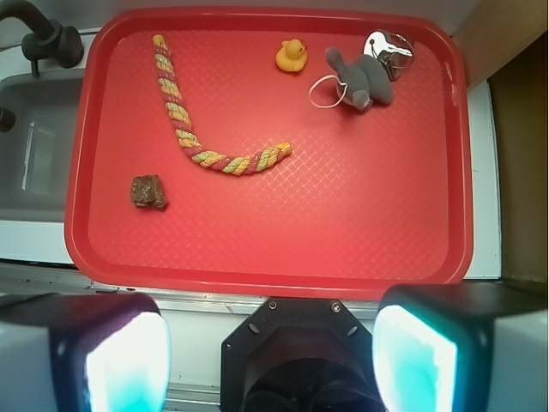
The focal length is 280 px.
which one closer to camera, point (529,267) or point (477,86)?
point (529,267)
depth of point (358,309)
roughly 27.7cm
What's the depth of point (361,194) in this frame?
roughly 28.5cm
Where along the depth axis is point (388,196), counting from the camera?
roughly 28.4cm
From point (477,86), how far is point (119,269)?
roughly 43.7cm
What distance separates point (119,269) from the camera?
roughly 28.4cm
